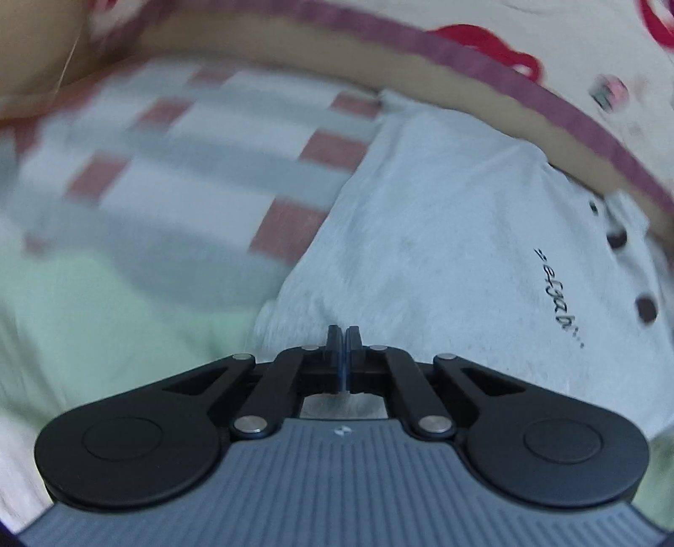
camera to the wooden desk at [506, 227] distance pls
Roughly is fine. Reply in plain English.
This image doesn't seem to have a wooden desk in it.

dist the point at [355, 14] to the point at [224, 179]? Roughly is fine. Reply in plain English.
The Euclidean distance from the point at [355, 14] to the point at [224, 179] measures 32 cm.

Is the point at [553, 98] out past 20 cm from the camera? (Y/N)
Y

